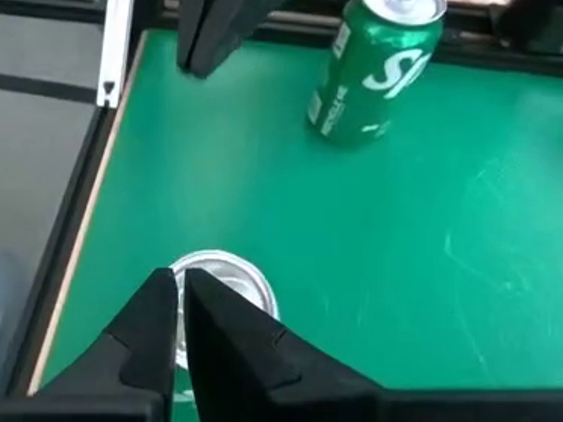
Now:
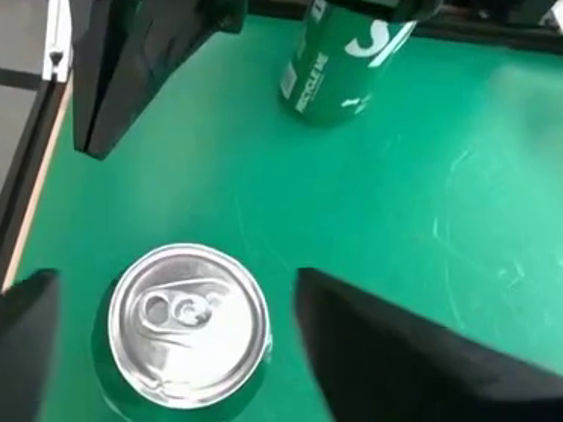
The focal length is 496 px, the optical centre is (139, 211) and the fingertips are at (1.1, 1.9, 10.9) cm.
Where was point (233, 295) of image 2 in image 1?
[250, 291]
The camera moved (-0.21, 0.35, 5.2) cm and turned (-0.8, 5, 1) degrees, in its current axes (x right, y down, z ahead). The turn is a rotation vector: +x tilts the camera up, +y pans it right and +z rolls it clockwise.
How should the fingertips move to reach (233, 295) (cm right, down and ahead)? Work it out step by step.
Match in image 1: (250, 291)
Lens distortion: small
With the camera's turn undone = (250, 291) rotated by (0.8, -5, -1) degrees = (206, 281)
Parallax in x = 206 - 233 = -27 px
Pixels from centre = 206 - 139 = 67 px
Depth = (focal length * move right - pixels from centre * move ahead) / parallax = (496 * (-0.21) - 67 * 5.2) / (-27) = (-104.16 - 348.4) / (-27) = -452.56 / (-27) = 16.8 cm
Right of the camera = (x - centre x) * depth / focal length = (233 - 139) * 16.8 / 496 = 3.2 cm
Down from the camera = (y - centre y) * depth / focal length = (295 - 211) * 16.8 / 496 = 2.8 cm
From the fingertips = (right, down, depth) - fingertips = (3.2, 2.8, 16.8) - (1.1, 1.9, 10.9) = (2.1, 0.9, 5.9) cm
Would closing now pinch that exact spot? no
